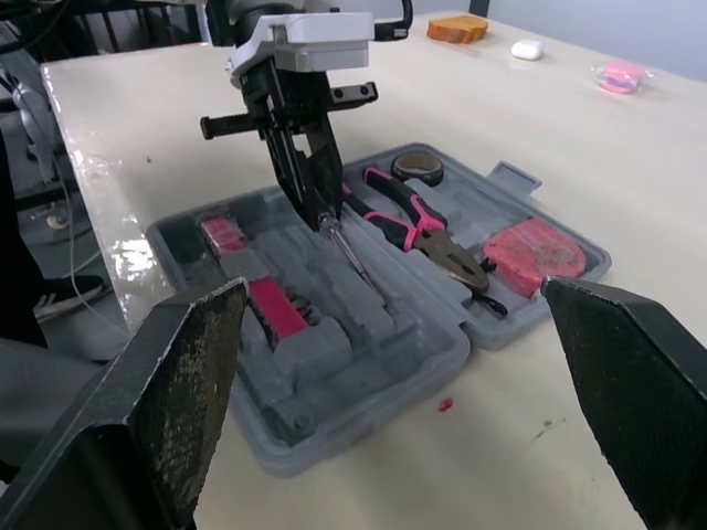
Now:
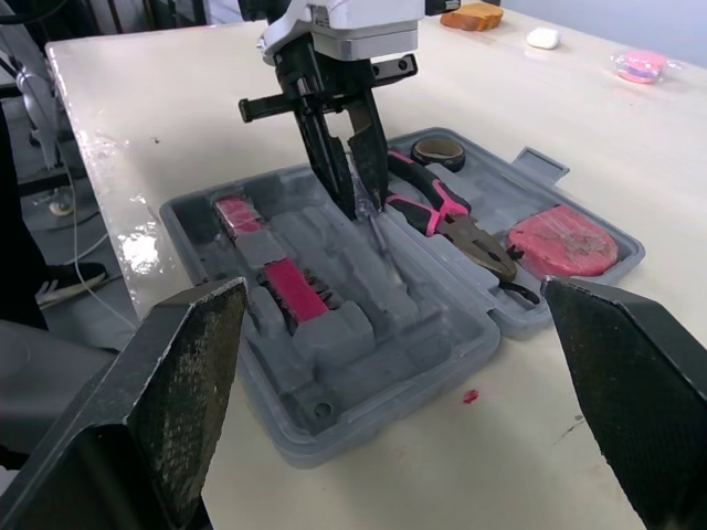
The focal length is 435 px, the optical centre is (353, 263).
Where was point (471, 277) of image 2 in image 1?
[444, 291]
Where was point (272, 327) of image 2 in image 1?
[254, 344]
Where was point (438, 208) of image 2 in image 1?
[415, 223]
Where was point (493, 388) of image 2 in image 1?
[467, 396]
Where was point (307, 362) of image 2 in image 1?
[287, 377]
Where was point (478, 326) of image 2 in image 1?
[450, 338]
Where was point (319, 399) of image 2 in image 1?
[298, 411]
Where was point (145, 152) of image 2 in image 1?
[137, 172]
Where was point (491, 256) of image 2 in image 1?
[464, 269]
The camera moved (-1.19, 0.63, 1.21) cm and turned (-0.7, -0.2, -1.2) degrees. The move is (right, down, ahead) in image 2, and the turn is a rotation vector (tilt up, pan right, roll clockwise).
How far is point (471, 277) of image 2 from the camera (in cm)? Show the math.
Match in image 1: (444, 291)
Lens distortion: small
With the camera's turn undone = (444, 291) rotated by (0.7, 0.2, 1.2) degrees = (445, 288)
Disparity in x = 445 - 471 = -26 px
Pixels from centre = 445 - 353 = 92 px
Depth = (focal length · move right - pixels from centre · move ahead) / disparity = (435 · (-1.19) - 92 · 1.21) / (-26) = (-517.65 - 111.32) / (-26) = -628.97 / (-26) = 24.2 cm
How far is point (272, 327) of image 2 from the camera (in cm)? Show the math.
Match in image 1: (254, 344)
Lens distortion: small
With the camera's turn undone = (254, 344) rotated by (0.7, 0.2, 1.2) degrees = (254, 336)
Disparity in x = 254 - 272 = -18 px
Pixels from centre = 254 - 353 = -99 px
Depth = (focal length · move right - pixels from centre · move ahead) / disparity = (435 · (-1.19) - (-99) · 1.21) / (-18) = (-517.65 - (-119.79)) / (-18) = -397.86 / (-18) = 22.1 cm
